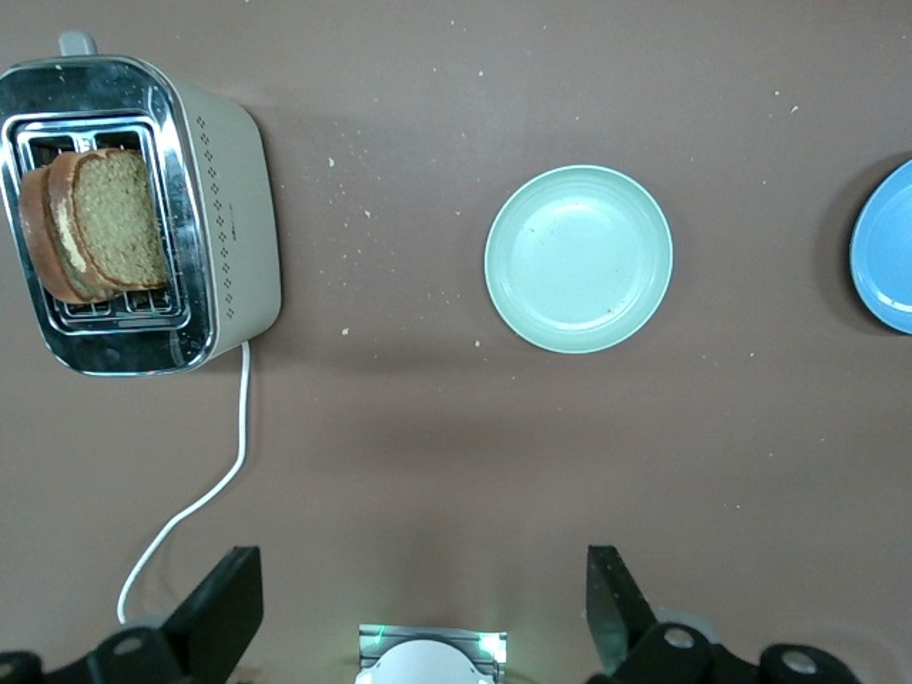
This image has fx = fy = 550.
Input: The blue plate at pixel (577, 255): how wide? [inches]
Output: Looks like 7.7 inches.
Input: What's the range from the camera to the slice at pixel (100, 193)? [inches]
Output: Depth: 15.8 inches.
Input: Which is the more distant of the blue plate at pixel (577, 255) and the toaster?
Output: The more distant is the blue plate.
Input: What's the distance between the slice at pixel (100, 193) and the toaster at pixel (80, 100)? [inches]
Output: About 2.9 inches, straight-line.
